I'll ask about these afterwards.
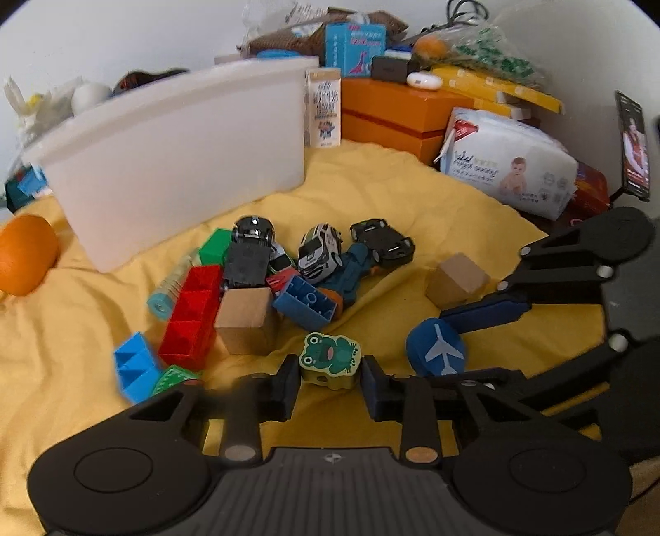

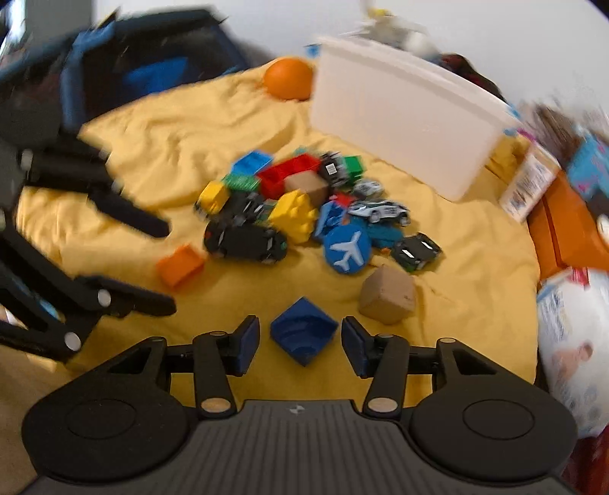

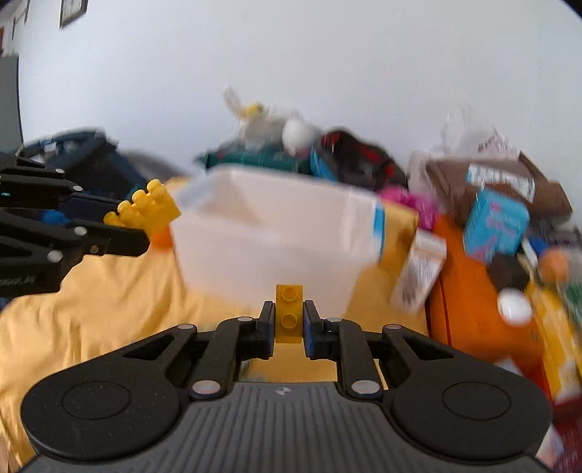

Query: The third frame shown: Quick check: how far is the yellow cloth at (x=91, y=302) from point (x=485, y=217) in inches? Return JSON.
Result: {"value_in": 23.3}
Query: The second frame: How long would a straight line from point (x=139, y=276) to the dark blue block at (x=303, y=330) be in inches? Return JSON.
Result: {"value_in": 4.9}
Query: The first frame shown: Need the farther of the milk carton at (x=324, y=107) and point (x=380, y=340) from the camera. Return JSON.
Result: {"value": "milk carton at (x=324, y=107)"}
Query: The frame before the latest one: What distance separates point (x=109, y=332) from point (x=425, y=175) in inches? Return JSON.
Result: {"value_in": 14.2}
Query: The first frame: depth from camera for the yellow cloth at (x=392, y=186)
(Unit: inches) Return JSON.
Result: {"value_in": 11.8}
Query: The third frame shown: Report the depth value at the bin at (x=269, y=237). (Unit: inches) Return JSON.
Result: {"value_in": 10.5}
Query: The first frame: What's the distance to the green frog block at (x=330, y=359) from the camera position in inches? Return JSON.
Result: {"value_in": 5.9}
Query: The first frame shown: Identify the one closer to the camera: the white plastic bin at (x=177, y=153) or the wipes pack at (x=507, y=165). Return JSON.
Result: {"value": "white plastic bin"}
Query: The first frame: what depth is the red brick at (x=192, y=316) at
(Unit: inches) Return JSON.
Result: {"value_in": 7.0}
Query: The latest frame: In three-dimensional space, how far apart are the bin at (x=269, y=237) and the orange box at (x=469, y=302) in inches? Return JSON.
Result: {"value_in": 9.9}
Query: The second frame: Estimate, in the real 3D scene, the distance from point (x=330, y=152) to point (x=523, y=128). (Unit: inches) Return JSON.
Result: {"value_in": 25.4}
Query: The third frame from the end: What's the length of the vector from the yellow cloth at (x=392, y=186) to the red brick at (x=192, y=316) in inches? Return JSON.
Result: {"value_in": 9.1}
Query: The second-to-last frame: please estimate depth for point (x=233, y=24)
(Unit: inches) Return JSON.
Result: {"value_in": 33.4}
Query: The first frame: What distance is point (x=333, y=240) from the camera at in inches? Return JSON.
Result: {"value_in": 8.4}
